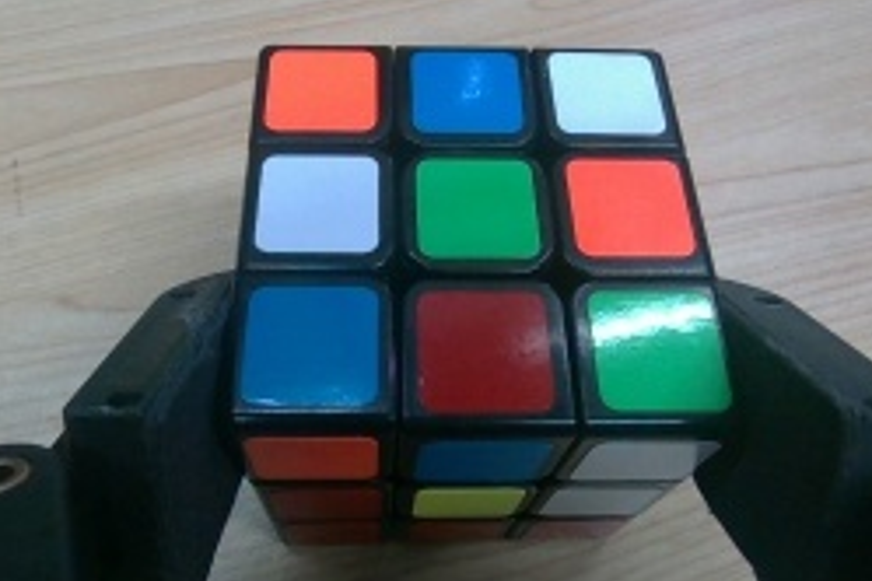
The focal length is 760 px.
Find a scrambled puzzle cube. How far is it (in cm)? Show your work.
Location: (481, 383)
Edge pixels: (239, 294), (712, 294)
Size in pixels = 712 − 239 = 473 px
Physical size ≈ 5.4 cm
Depth = focal length × physical size / size in pixels = 760 × 5.4 / 473 = 8.7 cm
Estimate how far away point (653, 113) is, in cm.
9.8
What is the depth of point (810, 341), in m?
0.080
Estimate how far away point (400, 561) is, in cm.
12.6
